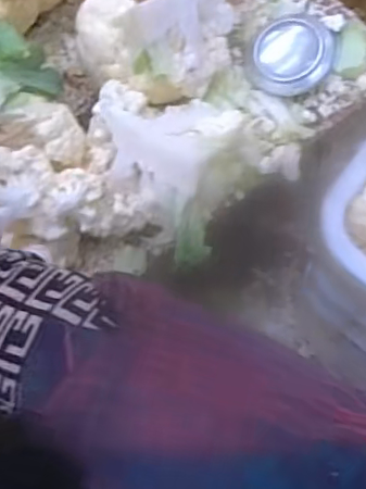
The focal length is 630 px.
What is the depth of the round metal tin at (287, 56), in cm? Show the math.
Opposite edges: (248, 56), (335, 56)
Actual size ≈ 6.3 cm
Size in the image = 335 - 248 = 87 px
Depth = focal length × actual size / size in the image = 630 × 6.3 / 87 = 45.6 cm
